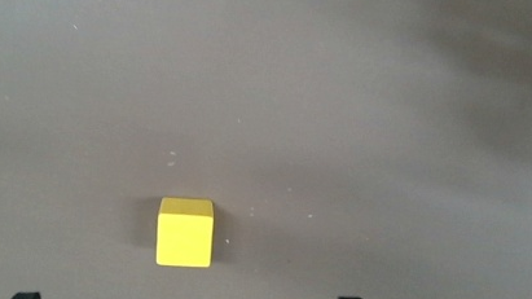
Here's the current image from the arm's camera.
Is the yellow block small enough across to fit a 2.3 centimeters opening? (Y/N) N
